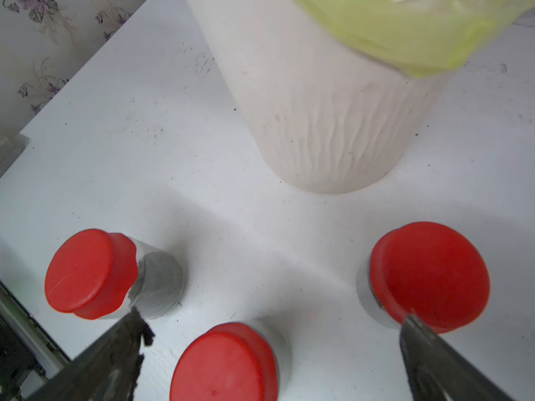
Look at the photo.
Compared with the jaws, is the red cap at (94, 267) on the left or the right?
Left
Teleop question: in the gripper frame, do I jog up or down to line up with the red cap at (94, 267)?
Down
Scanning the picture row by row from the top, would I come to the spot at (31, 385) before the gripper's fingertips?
No
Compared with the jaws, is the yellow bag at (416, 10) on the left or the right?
Right
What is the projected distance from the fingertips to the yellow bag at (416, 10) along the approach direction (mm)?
57mm
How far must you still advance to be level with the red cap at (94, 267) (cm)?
9.8cm
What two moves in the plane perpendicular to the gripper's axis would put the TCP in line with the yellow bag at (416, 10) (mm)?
Right by 58mm, then up by 100mm
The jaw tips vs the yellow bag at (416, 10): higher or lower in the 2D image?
Lower
